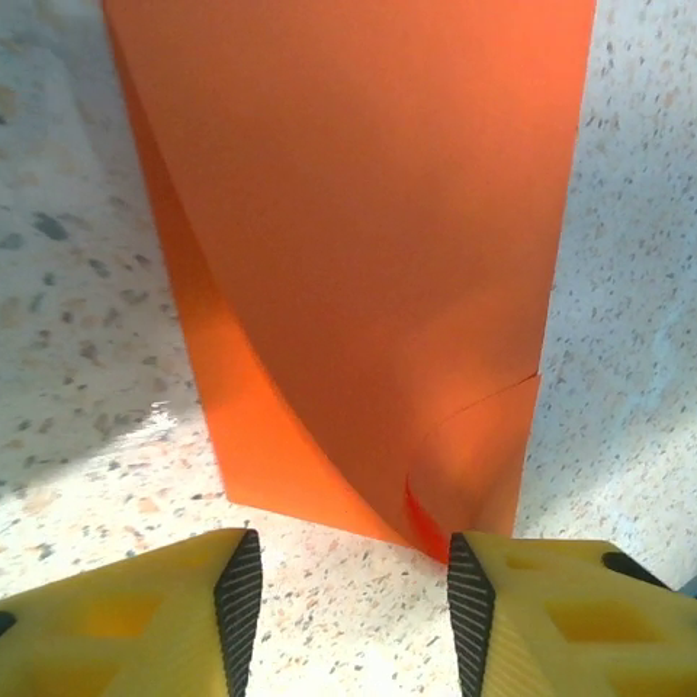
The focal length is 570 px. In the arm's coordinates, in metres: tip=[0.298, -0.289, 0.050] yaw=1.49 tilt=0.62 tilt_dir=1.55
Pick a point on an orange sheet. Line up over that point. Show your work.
Orange sheet: at (355, 160)
Going straight down, the gripper lands at: (254, 447)
Offset right in the image ≈ 0.026 m
Offset up in the image ≈ 0.056 m
Image right, in the arm's axes = (cos(yaw), sin(yaw)) = (cos(1.49), sin(1.49)) = (0.081, 0.997)
Image up, in the arm's axes = (-sin(yaw), cos(yaw)) = (-0.997, 0.081)
Move = offset right · image right + offset up · image up = 0.026 · (0.081, 0.997) + 0.056 · (-0.997, 0.081) = (-0.054, 0.030) m
Goal = tip + move = (0.298, -0.289) + (-0.054, 0.030) = (0.244, -0.259) m
Distance to move = √((-0.054)² + 0.030²) = 0.062 m
Lined up before moving (within 0.02 m)? 0.062 ≥ 0.02, so no
